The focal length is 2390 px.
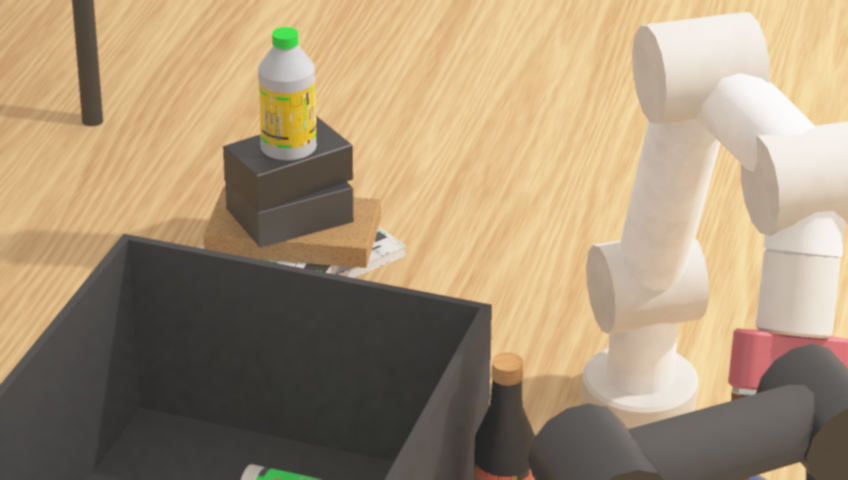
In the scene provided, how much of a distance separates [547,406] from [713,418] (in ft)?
2.630

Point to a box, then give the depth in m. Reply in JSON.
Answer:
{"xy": [287, 176], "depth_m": 2.722}

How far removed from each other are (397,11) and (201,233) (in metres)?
0.623

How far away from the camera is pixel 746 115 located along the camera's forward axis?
7.292ft

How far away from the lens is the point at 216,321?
8.155 feet

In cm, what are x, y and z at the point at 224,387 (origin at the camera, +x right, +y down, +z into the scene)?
(-21.1, 15.6, 253.0)

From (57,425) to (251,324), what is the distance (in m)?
0.230

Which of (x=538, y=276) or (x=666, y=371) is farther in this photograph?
(x=538, y=276)

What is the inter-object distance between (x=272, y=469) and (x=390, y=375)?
154mm

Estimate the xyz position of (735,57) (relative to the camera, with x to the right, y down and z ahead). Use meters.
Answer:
(0.291, -0.170, 2.231)

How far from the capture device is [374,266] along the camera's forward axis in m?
2.819

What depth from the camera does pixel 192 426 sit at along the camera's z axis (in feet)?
8.389

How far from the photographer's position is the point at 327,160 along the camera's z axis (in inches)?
108.07

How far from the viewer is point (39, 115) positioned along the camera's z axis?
3.118 metres

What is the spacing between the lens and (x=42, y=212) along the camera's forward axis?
291.9cm

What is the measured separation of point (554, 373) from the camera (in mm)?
2646

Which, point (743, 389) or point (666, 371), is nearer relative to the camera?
point (743, 389)

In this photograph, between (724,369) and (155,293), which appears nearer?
(155,293)
